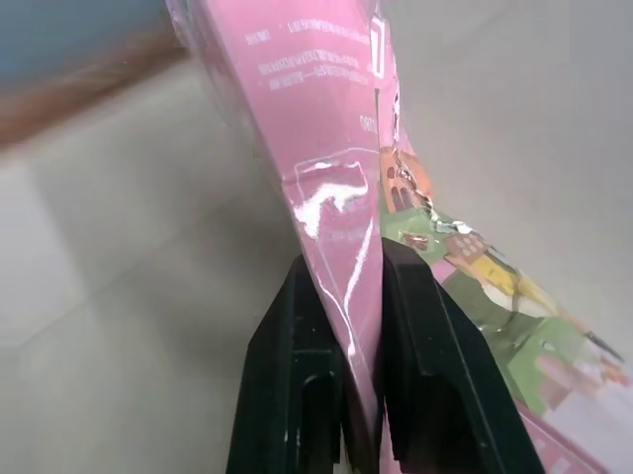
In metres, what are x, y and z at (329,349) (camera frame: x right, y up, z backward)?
(0.002, -0.016, -0.056)

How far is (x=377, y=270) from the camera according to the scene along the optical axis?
67 mm

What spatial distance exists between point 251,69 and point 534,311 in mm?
86

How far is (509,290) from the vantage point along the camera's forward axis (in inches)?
3.93

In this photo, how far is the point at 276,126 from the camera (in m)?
0.066

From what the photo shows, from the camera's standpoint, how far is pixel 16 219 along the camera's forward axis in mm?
154

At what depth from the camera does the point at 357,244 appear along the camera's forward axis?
66mm

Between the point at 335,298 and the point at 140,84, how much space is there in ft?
0.480

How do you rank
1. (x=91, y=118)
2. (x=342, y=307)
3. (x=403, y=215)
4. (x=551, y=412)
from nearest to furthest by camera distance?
(x=342, y=307) → (x=551, y=412) → (x=403, y=215) → (x=91, y=118)

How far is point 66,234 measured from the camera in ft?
0.487

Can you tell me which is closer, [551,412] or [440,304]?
[440,304]

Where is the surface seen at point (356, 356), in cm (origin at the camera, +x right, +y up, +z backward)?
(0.6, -1.9, -6.1)

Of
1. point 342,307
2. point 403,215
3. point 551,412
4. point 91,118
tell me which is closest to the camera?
point 342,307

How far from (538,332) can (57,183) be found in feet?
0.589

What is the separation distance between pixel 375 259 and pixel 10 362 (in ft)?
0.434

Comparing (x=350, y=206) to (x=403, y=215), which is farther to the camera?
(x=403, y=215)

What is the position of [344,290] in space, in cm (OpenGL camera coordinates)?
(0.4, -0.8, -6.2)

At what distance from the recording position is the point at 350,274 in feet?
0.209

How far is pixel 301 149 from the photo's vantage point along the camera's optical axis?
0.066m

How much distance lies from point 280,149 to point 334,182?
1.1 cm

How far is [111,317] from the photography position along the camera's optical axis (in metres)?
0.130

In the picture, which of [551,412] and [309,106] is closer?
[309,106]

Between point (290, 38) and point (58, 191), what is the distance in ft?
0.445
